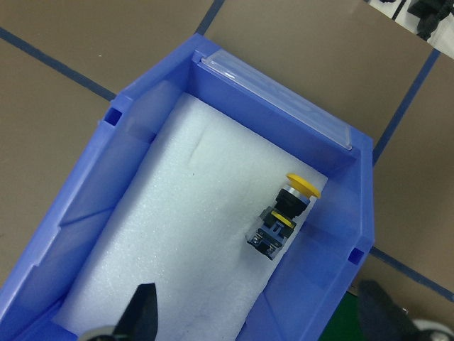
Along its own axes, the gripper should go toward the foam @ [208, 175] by 34mm to the left and 34mm up.
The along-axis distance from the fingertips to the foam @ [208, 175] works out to 173mm.
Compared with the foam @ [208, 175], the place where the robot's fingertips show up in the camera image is lower.
